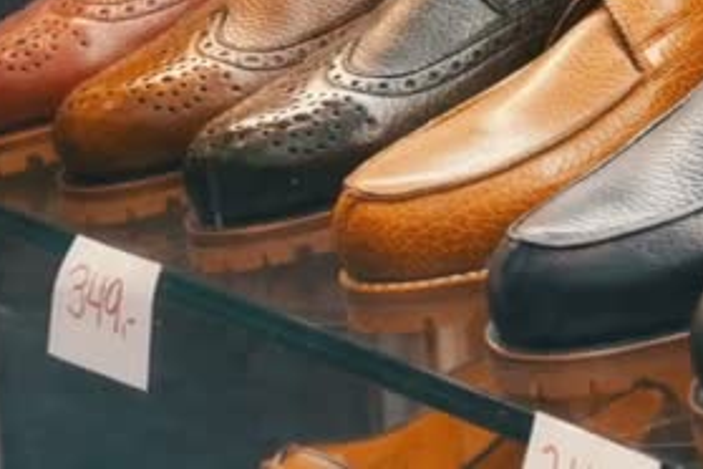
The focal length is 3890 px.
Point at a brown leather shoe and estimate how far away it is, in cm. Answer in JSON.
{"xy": [605, 64], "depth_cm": 124.5}
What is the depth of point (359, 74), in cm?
129.5
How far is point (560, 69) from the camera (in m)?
1.249
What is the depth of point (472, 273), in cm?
122.3
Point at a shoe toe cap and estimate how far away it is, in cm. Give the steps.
Position in the image: (273, 160)
Endpoints: (187, 187), (369, 124)
Apparent size = sqrt((369 - 187)**2 + (187 - 124)**2) = 193 px
Real size ~ 6.3 cm
Distance = focal length * real size / apparent size = 3890 * 6.3 / 193 = 127.0 cm
